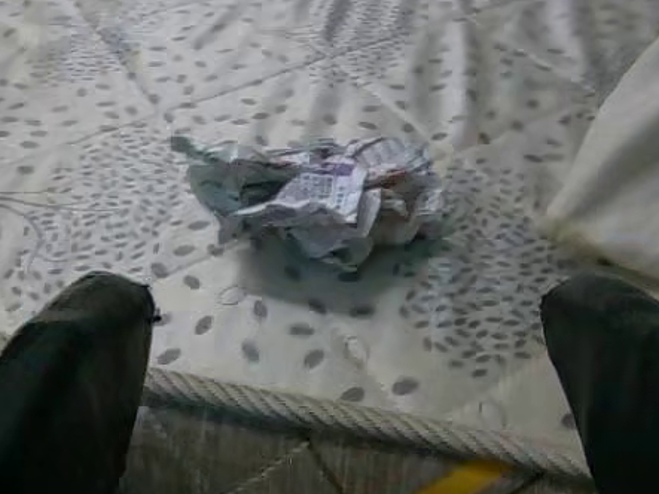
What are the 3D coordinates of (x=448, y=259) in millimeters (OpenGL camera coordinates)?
(46, -5, -241)

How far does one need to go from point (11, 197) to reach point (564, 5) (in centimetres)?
34.2

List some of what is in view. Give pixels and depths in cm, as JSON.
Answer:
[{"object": "crumpled paper", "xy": [319, 197], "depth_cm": 21.1}]

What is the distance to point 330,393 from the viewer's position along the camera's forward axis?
0.659ft

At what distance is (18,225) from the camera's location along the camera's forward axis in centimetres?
25.2

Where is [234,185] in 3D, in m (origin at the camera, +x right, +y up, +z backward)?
(-0.035, 0.022, -0.218)

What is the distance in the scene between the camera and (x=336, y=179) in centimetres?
21.3

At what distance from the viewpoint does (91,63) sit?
1.111ft

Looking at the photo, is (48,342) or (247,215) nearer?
(48,342)

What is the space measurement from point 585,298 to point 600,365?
11 millimetres

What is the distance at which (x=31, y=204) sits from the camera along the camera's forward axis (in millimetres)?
260

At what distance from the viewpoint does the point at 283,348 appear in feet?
0.697

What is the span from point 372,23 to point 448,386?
9.73 inches

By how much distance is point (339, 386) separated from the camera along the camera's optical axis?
203mm

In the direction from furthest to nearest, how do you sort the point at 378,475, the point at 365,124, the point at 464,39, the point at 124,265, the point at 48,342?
the point at 464,39, the point at 365,124, the point at 124,265, the point at 378,475, the point at 48,342

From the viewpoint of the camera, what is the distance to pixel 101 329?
7.7 cm

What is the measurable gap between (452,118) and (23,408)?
273mm

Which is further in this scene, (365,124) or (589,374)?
(365,124)
